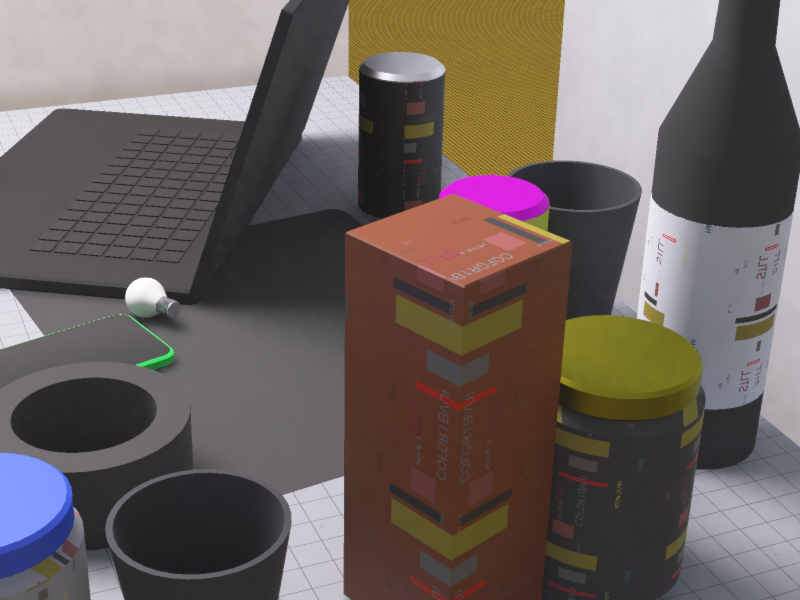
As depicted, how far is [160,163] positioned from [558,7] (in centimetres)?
413.1

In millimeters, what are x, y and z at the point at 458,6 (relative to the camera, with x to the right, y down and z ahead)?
(216, -1084, 5065)

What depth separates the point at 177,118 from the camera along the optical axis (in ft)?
4.10

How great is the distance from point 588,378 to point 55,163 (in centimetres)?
65.9

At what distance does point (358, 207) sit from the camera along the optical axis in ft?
3.63

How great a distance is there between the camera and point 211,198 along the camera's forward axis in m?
1.08

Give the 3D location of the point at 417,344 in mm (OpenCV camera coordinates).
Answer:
(7, 19, 572)

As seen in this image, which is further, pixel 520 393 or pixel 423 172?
pixel 423 172

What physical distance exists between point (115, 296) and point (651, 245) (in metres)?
0.39

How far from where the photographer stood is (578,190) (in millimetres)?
926

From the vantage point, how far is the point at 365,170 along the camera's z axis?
1068mm

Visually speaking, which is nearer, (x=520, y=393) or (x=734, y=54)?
(x=520, y=393)

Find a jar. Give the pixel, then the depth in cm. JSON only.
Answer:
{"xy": [622, 460], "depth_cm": 62.1}

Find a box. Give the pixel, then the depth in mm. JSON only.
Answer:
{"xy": [450, 402], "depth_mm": 568}

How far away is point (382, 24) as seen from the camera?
482.5 centimetres

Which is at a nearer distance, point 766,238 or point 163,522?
point 163,522

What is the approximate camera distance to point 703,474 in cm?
77.5

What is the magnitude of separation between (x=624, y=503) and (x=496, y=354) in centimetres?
11.3

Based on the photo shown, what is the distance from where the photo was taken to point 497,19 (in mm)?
4917
